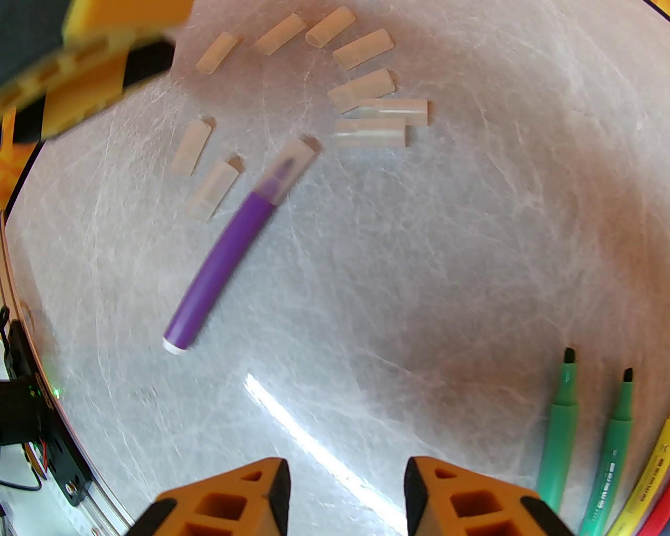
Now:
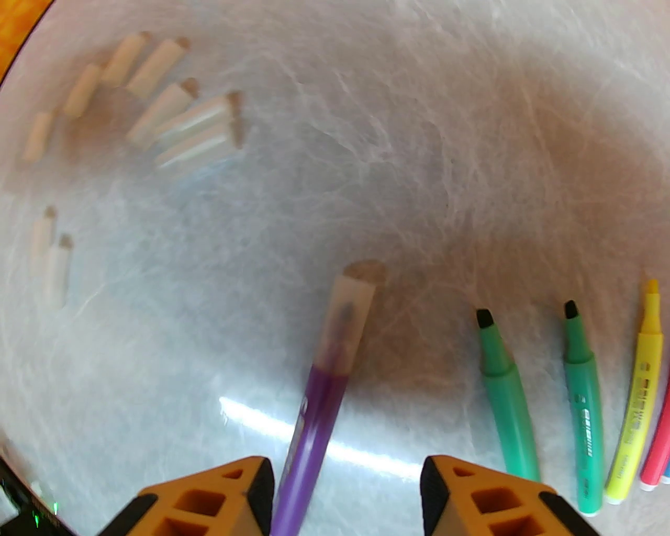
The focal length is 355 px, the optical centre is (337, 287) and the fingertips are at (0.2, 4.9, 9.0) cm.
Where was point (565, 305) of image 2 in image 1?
[624, 370]
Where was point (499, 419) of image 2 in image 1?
[550, 445]
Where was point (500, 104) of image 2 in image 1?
[624, 199]
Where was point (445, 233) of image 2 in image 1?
[561, 280]
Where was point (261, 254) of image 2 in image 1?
[417, 239]
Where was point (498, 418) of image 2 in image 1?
[549, 443]
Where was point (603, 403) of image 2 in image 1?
[624, 467]
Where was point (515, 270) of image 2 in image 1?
[599, 329]
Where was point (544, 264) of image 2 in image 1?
[620, 333]
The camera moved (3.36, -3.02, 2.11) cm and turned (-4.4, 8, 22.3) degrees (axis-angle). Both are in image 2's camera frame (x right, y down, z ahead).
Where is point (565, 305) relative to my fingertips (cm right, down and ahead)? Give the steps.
In image 1: (624, 370)
Lens distortion: too large to triangulate
Depth ≈ 12.6 cm
Right of the camera ≈ 9.7 cm
Down from the camera ≈ 0.8 cm
From the fingertips = (right, down, depth) − fingertips = (9.7, 0.8, 12.6) − (0.2, 4.9, 9.0) = (9.5, -4.1, 3.6) cm
Would the fingertips close on that exact spot? no
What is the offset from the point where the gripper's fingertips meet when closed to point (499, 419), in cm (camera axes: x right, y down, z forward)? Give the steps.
In image 1: (550, 445)
Lens distortion: small
With the camera's turn undone = (550, 445) rotated by (4.4, -8, -22.3) degrees = (519, 330)
Parallax in y = 330 − 419 = -89 px
Pixels from centre = 330 − 287 = 43 px
Depth = (focal length × move down − pixels from centre × move ahead) ÷ parallax = (355 × (-3.02) − 43 × 2.11) ÷ (-89) = (-1072.1 − 90.73) ÷ (-89) = -1162.83 ÷ (-89) = 13.1 cm
Right of the camera ≈ 7.0 cm
Down from the camera ≈ 5.6 cm
From the fingertips = (right, down, depth) − fingertips = (7.0, 5.6, 13.1) − (0.2, 4.9, 9.0) = (6.8, 0.7, 4.1) cm
Would the fingertips close on that exact spot? no
